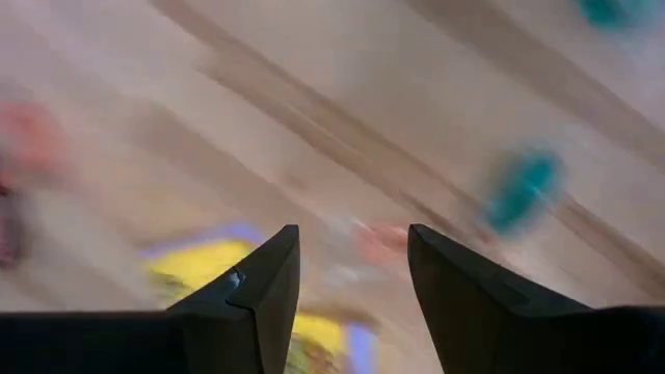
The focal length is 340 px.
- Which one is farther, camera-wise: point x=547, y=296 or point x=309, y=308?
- Point x=309, y=308.
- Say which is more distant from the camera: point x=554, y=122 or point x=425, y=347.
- Point x=425, y=347.
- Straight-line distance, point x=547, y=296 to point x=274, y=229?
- About 6.0 inches.
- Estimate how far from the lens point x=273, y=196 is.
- About 7.5 inches.
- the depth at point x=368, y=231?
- About 7.3 inches.
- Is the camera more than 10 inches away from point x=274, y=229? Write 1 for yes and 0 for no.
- 0
